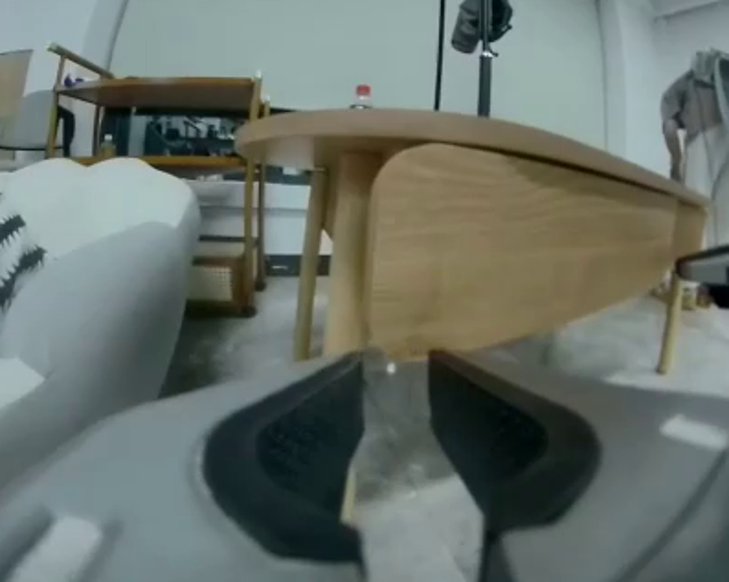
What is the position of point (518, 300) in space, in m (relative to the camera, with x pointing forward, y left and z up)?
(0.161, -0.095, -0.009)

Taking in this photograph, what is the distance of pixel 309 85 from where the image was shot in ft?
3.429

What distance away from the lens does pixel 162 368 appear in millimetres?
347

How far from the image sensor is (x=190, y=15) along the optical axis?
30.21 inches

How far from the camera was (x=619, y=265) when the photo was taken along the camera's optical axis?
193mm

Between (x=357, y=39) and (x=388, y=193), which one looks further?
(x=357, y=39)

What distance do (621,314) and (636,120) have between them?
6.691 feet

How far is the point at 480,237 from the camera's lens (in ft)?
0.446

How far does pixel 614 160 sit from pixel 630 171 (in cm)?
3.1

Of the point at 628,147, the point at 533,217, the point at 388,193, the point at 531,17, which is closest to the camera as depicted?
the point at 388,193

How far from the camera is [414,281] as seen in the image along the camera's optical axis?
13.5 centimetres

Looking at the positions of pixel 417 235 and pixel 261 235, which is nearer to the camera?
pixel 417 235

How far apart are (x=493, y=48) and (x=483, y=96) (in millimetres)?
871

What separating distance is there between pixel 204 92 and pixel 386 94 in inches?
35.43

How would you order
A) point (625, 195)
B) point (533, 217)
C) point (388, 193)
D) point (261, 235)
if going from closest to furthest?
point (388, 193), point (533, 217), point (625, 195), point (261, 235)

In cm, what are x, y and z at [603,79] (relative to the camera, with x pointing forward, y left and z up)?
(139.6, -207.7, 167.6)

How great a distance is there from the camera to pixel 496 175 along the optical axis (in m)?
0.126

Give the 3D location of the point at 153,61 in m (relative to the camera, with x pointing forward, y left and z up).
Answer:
(0.824, 1.027, 0.965)

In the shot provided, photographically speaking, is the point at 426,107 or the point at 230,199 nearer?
the point at 230,199

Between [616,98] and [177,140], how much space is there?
10.906ft

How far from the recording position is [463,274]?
142mm

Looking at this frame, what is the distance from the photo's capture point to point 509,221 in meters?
0.138

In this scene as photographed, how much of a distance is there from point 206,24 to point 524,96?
6.185 feet
